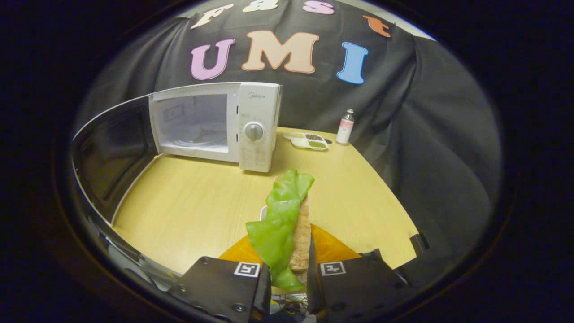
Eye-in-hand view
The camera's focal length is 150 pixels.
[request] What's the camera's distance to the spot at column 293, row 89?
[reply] around 64.4 cm
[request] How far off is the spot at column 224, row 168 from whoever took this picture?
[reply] around 40.4 cm
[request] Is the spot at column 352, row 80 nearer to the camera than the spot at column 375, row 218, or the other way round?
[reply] the spot at column 375, row 218
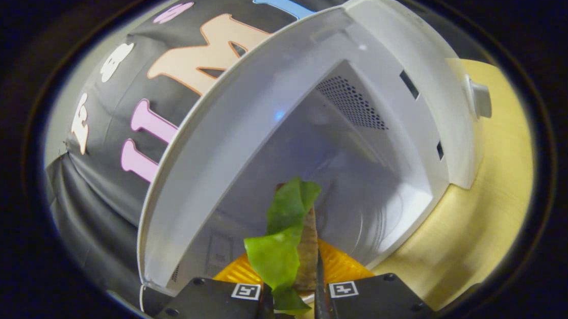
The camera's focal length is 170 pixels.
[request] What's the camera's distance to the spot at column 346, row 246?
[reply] around 16.4 cm
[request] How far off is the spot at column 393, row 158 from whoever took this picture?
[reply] around 14.1 cm
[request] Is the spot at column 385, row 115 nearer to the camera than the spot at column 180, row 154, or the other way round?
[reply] the spot at column 180, row 154
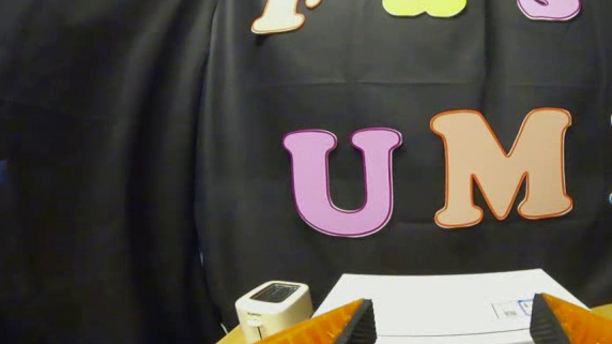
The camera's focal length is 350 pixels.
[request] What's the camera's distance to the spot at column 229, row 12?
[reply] around 92.9 cm
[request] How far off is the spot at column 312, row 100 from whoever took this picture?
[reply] around 84.2 cm
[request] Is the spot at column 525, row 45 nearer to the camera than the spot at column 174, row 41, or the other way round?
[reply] the spot at column 525, row 45
